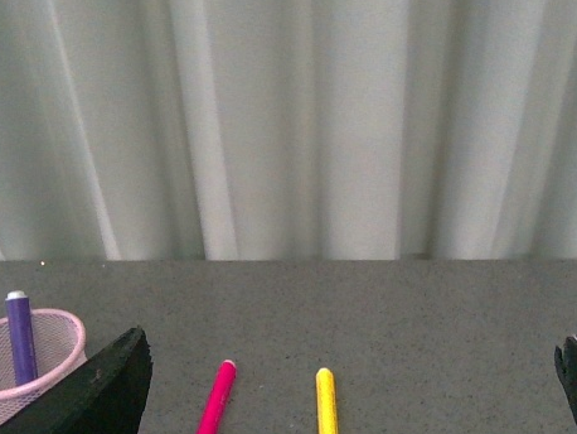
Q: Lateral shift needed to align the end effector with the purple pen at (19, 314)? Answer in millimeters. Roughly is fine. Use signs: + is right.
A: -226
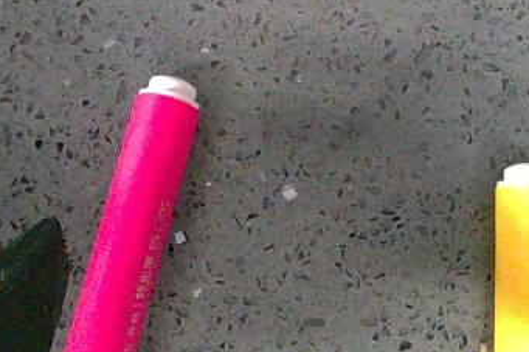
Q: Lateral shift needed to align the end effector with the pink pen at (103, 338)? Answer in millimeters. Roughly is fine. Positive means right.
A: -41
